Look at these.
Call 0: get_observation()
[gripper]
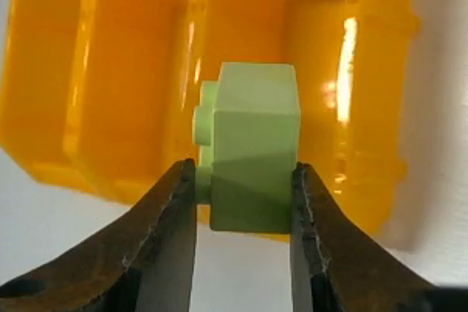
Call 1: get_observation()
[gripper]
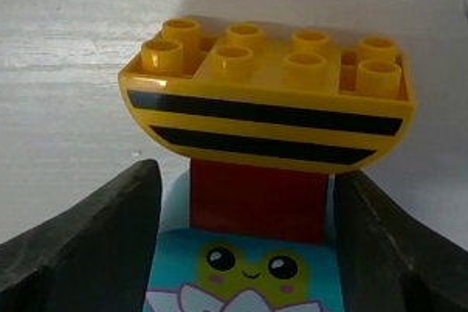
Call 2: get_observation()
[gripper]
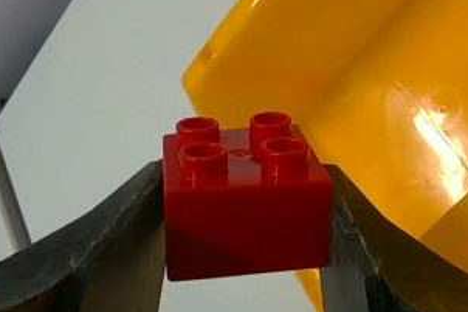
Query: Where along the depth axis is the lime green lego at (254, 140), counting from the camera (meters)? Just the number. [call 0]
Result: 0.131
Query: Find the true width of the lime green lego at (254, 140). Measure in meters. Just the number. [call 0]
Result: 0.022
